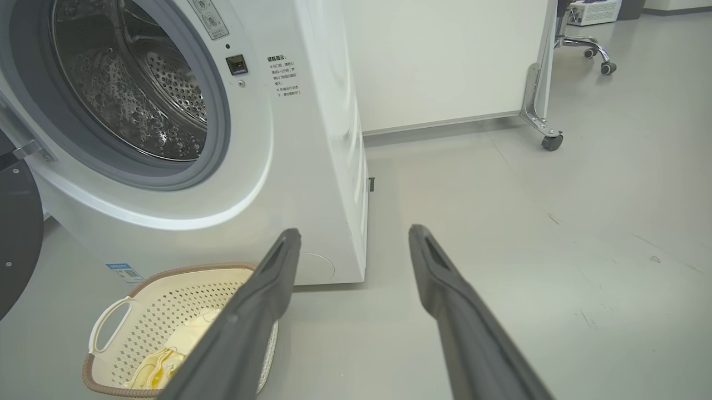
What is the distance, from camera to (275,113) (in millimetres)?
351

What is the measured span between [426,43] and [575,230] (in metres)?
0.65

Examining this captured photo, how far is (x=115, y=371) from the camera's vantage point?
43.7cm

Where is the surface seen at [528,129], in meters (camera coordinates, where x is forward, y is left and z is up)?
(0.980, -0.615, 0.246)

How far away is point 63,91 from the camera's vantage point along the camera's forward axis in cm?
41.6

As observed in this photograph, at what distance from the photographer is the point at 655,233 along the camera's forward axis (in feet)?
1.83

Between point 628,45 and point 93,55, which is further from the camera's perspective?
point 628,45

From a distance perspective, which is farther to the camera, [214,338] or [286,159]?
[286,159]

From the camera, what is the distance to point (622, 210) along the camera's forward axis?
2.039ft

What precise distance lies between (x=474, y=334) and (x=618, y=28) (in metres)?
2.82

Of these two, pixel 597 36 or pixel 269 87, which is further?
pixel 597 36

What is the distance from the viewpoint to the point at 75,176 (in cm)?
46.2

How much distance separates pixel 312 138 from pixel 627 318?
587 mm

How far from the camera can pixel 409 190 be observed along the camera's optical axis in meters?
0.83

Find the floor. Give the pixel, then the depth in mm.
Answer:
(556, 250), 575 mm

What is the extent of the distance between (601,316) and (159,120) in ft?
3.01

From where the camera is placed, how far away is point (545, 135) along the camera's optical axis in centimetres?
84.9

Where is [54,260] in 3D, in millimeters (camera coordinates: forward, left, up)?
(889, 1010, -211)
